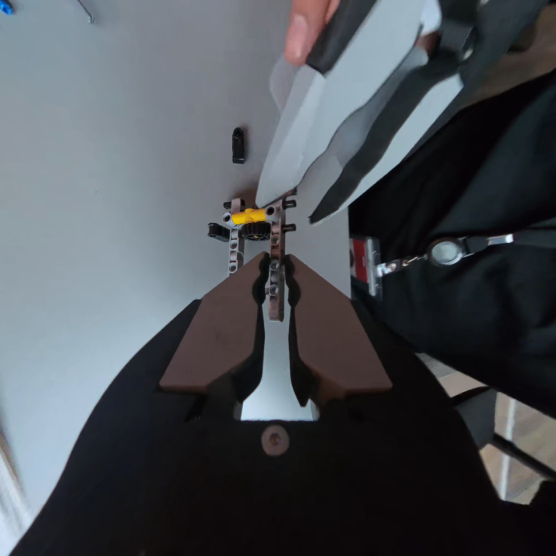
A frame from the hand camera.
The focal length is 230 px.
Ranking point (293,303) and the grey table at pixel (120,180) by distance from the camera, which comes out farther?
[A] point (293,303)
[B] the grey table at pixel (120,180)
B
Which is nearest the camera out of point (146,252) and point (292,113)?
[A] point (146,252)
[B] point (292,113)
B
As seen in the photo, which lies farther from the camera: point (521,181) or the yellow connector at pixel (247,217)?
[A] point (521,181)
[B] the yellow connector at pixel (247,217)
A
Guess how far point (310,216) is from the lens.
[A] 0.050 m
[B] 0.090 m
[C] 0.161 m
C
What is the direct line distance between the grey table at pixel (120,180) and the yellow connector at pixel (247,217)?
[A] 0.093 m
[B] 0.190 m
A
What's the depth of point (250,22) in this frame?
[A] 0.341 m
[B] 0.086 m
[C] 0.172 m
C
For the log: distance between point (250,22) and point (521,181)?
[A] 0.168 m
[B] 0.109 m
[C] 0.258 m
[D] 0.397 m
C
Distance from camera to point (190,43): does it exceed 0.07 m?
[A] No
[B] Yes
B
